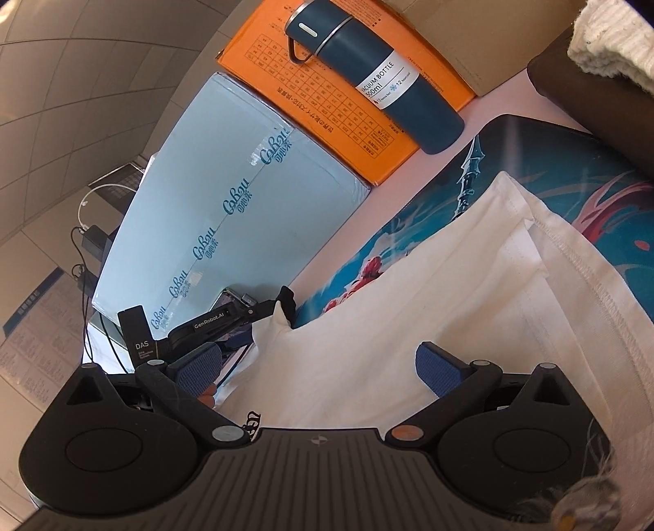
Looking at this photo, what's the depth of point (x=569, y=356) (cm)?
8.6
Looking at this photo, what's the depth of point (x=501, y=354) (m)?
0.114
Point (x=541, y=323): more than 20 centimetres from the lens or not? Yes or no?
No.
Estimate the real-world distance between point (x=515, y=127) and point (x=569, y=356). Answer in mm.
211
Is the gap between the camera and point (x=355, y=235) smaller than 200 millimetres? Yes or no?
No.
